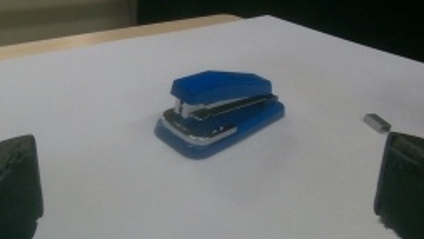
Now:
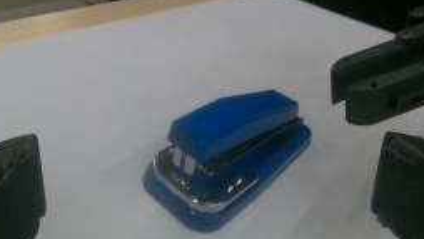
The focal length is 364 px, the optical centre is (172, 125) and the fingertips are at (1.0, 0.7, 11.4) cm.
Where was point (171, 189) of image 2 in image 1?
[173, 131]
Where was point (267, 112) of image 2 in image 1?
[245, 82]
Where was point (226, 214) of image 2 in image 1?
[212, 148]
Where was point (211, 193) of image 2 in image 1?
[201, 133]
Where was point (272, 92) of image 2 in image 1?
[252, 75]
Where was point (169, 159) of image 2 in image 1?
[172, 113]
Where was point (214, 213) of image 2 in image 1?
[203, 145]
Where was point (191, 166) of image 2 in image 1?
[186, 112]
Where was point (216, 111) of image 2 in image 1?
[205, 76]
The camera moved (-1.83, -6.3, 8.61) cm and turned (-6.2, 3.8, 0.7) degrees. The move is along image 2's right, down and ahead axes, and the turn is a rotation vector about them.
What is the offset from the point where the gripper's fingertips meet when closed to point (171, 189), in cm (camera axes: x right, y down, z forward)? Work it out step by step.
In image 1: (173, 131)
Lens distortion: small
Without the rotation = (173, 131) rotated by (6.2, -3.8, -0.7) degrees = (149, 92)
Shift in y = 92 − 189 = -97 px
Pixels from centre = 92 − 125 = -33 px
Depth = (focal length × move down − pixels from centre × move ahead) / shift = (364 × (-6.3) − (-33) × 8.61) / (-97) = (-2293.2 − (-284.13)) / (-97) = -2009.07 / (-97) = 20.7 cm
Right of the camera = (x − centre x) × depth / focal length = (171 − 172) × 20.7 / 364 = -0.1 cm
Down from the camera = (y − centre y) × depth / focal length = (189 − 125) × 20.7 / 364 = 3.6 cm
Offset = (right, down, depth) − fingertips = (-0.1, 3.6, 20.7) − (1.0, 0.7, 11.4) = (-1.1, 2.9, 9.3) cm
Would closing now pinch that exact spot? no
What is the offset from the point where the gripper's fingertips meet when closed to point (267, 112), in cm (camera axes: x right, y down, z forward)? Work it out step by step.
In image 1: (245, 82)
Lens distortion: small
Without the rotation = (245, 82) rotated by (6.2, -3.8, -0.7) degrees = (221, 41)
Shift in y = 41 − 112 = -71 px
Pixels from centre = 41 − 125 = -84 px
Depth = (focal length × move down − pixels from centre × move ahead) / shift = (364 × (-6.3) − (-84) × 8.61) / (-71) = (-2293.2 − (-723.24)) / (-71) = -1569.96 / (-71) = 22.1 cm
Right of the camera = (x − centre x) × depth / focal length = (267 − 172) × 22.1 / 364 = 5.8 cm
Down from the camera = (y − centre y) × depth / focal length = (112 − 125) × 22.1 / 364 = -0.8 cm
Offset = (right, down, depth) − fingertips = (5.8, -0.8, 22.1) − (1.0, 0.7, 11.4) = (4.8, -1.5, 10.7) cm
Would closing now pinch that exact spot? no
